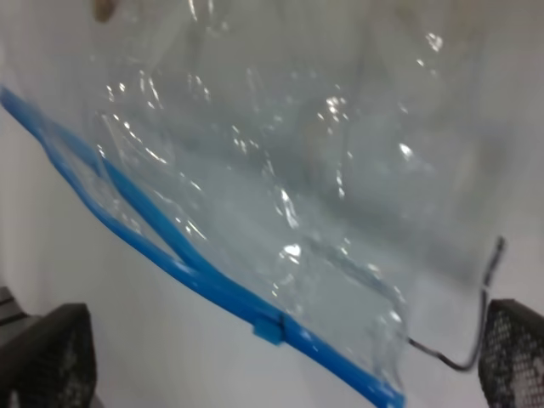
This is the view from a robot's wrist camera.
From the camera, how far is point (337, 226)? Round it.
20 centimeters.
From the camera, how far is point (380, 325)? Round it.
19 centimeters.
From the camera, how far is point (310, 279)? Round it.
22 centimeters.
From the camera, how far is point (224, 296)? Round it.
19 centimeters.
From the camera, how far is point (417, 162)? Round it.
17 centimeters.
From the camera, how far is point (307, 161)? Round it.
21 centimeters.
